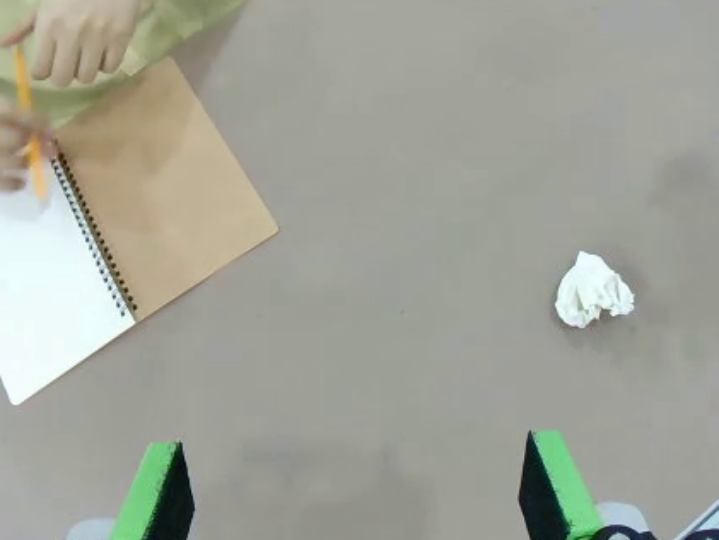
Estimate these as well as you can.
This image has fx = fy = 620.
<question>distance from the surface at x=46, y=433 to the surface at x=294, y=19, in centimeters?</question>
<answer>42.7 centimeters</answer>
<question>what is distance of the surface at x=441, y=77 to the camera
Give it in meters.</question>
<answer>0.504 meters</answer>
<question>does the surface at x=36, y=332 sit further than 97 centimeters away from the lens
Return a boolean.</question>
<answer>false</answer>
